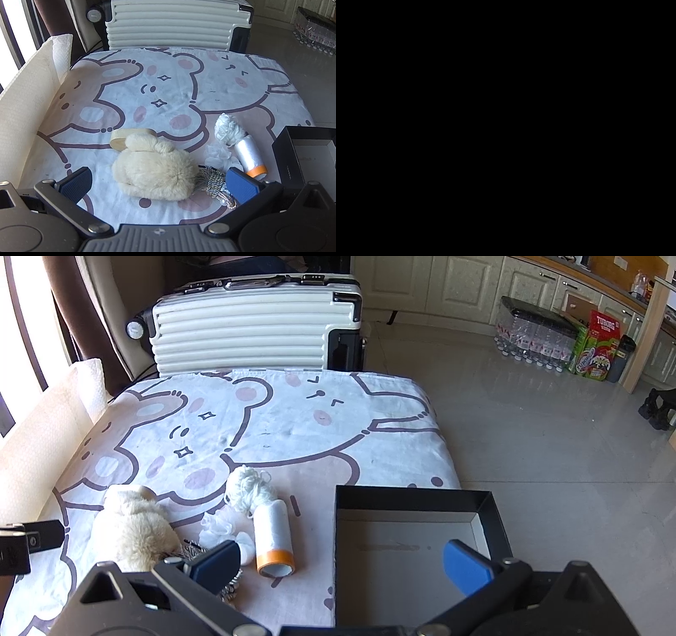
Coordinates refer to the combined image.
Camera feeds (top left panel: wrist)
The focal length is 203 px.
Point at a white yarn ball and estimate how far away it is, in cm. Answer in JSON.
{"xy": [229, 127], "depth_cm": 37.3}
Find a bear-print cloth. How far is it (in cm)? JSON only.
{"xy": [173, 91], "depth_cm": 50.8}
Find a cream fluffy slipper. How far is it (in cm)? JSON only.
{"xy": [154, 169], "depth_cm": 29.2}
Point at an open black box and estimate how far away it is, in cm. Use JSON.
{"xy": [314, 160], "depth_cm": 36.5}
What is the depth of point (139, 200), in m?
0.333
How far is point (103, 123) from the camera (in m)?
0.450
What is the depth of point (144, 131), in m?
0.378
